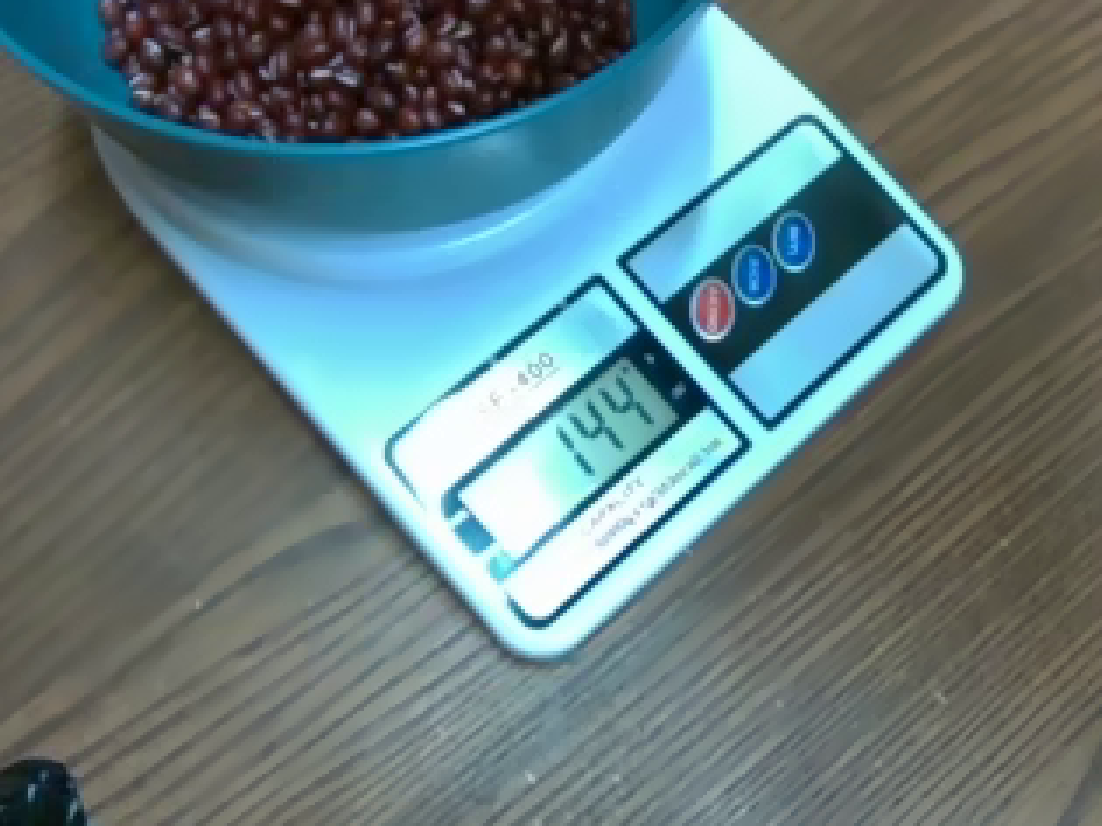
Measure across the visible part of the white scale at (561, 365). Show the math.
True size ≈ 14.9 cm
Opposite edges: (313, 415), (747, 39)
Size in pixels = √((747 - 313)² + (415 - 39)²) = 574 px
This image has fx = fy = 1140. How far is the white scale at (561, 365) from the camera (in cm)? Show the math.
Distance = focal length · true size / size in pixels = 1140 · 14.9 / 574 = 29.6 cm
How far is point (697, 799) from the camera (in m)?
0.258
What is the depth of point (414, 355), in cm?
26.7
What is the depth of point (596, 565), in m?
0.259
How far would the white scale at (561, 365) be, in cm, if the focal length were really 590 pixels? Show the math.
Distance = focal length · true size / size in pixels = 590 · 14.9 / 574 = 15.3 cm
